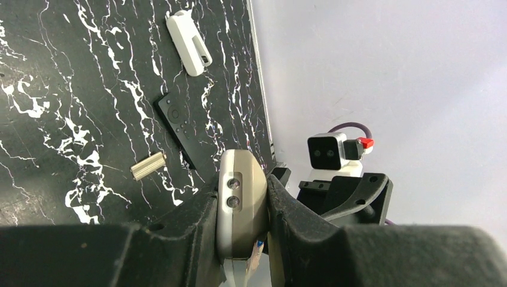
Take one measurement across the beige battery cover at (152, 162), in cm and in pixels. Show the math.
Actual size ≈ 5.9 cm
Endpoints: (133, 174), (165, 155)
Size in pixels = √((165 - 133)² + (174 - 155)²) = 37 px
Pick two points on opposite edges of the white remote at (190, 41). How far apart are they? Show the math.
Actual size ≈ 5.0 cm
Endpoints: (176, 48), (201, 37)
Size in pixels = √((201 - 176)² + (48 - 37)²) = 27 px
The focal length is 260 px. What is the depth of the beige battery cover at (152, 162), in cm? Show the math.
Depth = focal length · actual size / size in pixels = 260 · 5.9 / 37 = 41.5 cm
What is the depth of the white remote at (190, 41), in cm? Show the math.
Depth = focal length · actual size / size in pixels = 260 · 5.0 / 27 = 48.1 cm
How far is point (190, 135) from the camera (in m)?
0.48
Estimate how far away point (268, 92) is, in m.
0.80
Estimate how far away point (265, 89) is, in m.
0.80
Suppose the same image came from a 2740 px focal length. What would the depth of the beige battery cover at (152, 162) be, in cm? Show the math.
Depth = focal length · actual size / size in pixels = 2740 · 5.9 / 37 = 436.9 cm
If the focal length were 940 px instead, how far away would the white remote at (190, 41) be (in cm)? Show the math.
Depth = focal length · actual size / size in pixels = 940 · 5.0 / 27 = 174.1 cm
